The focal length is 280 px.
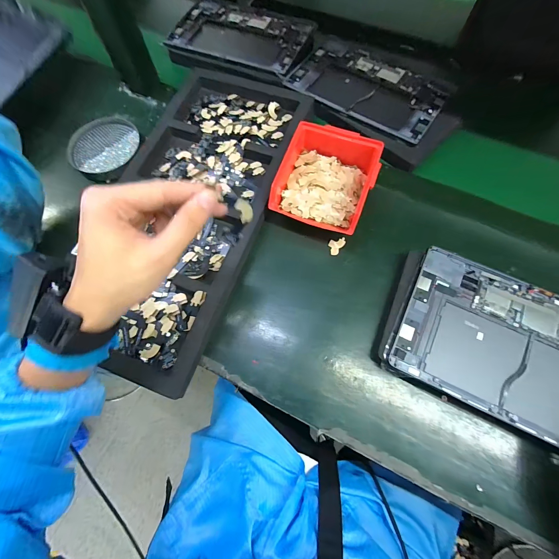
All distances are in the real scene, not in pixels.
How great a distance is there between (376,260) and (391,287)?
0.047 meters

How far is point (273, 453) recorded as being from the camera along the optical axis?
0.445 m

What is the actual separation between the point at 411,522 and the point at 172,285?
1.581 feet

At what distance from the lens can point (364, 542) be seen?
35.5 cm

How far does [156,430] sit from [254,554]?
2.475 ft

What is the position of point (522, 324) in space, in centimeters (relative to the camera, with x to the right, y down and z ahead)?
(28.9, 5.4, 33.5)

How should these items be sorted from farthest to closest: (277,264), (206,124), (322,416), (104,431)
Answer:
(104,431), (206,124), (277,264), (322,416)

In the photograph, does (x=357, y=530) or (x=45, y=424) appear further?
(x=357, y=530)

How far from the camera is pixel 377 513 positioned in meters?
0.408

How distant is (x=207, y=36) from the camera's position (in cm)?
54.3

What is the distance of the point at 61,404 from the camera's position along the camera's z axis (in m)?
0.221

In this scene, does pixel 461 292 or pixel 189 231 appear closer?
pixel 189 231

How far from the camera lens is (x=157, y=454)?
0.914m

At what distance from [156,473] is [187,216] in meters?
0.998

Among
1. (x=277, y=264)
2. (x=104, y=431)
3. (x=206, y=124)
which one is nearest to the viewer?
(x=277, y=264)

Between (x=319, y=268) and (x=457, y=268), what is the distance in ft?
0.576

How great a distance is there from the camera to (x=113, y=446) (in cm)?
99.2

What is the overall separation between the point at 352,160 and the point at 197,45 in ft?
1.289

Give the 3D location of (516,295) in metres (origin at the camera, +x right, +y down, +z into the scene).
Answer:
(0.290, 0.020, 0.344)

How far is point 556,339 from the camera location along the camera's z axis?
324mm

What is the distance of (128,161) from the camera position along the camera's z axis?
1.457 feet

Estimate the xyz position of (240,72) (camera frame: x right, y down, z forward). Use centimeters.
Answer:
(-6.9, -36.8, 50.1)

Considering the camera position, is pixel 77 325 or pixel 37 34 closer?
pixel 77 325
